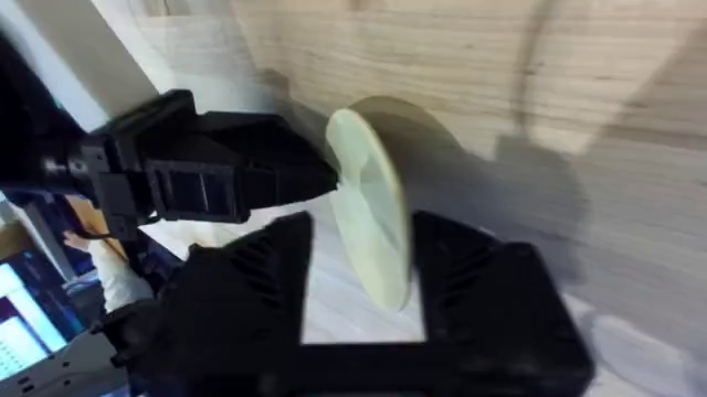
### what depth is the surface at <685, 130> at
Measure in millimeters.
Roughly 135 millimeters

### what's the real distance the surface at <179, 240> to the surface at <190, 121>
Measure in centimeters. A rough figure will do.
Roughly 38 centimeters

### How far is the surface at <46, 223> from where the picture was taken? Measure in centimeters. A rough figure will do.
Roughly 219 centimeters

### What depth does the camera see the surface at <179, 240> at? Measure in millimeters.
Roughly 592 millimeters

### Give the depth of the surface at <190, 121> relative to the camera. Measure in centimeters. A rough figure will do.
Roughly 26 centimeters

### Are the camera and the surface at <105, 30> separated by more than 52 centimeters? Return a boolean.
False

